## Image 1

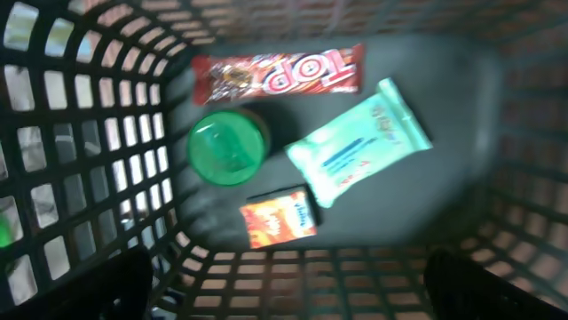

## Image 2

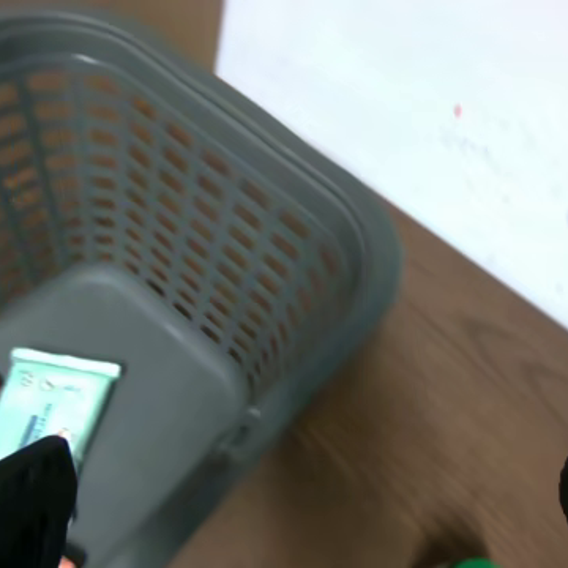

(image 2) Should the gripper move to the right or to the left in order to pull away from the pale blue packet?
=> right
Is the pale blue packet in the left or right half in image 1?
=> right
